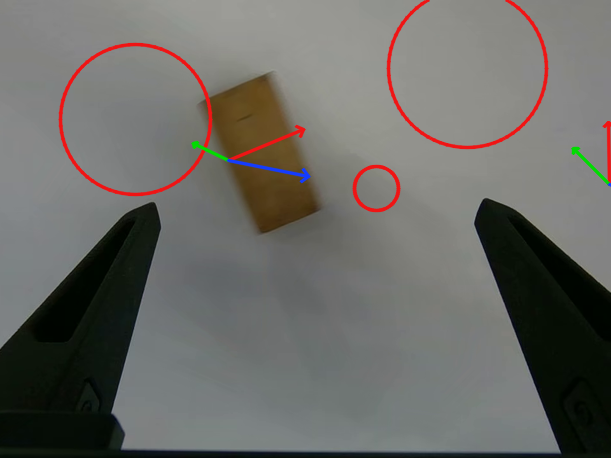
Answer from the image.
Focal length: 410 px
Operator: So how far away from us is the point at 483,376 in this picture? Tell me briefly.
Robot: Approximately 279 millimetres.
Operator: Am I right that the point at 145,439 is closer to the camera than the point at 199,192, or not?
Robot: No.
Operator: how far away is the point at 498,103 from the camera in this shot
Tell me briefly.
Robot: 227 millimetres.
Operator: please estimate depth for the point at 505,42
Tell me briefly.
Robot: Maybe 218 millimetres.
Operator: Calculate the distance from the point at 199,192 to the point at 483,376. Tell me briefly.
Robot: It's about 220 millimetres.
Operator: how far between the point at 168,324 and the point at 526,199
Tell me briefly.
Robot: Close to 219 millimetres.
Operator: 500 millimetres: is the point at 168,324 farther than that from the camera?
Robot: No.
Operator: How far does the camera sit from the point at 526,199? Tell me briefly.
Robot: I'd say 246 millimetres.
